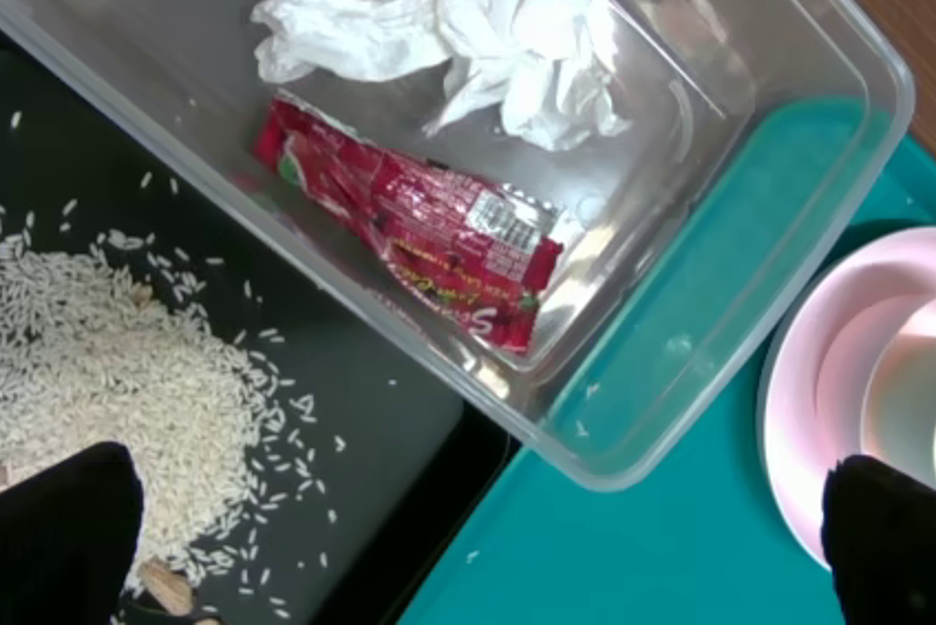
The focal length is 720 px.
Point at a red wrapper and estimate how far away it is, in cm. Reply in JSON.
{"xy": [455, 235], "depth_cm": 30.6}
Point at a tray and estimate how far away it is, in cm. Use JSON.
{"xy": [672, 551], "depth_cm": 35.5}
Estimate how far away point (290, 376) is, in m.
0.31
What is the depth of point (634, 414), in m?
0.34
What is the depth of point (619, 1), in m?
0.33
